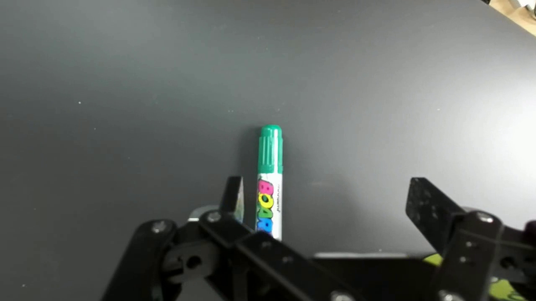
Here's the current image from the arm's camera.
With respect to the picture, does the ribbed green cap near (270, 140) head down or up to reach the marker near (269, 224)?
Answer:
down
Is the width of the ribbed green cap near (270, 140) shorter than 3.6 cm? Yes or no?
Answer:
yes
